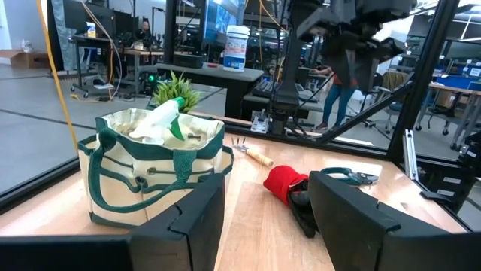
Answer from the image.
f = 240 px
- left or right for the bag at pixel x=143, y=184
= left
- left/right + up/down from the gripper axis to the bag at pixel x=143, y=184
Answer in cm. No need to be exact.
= 12 to the left, 8 down
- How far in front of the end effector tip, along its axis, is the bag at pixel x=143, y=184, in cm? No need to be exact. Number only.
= 13
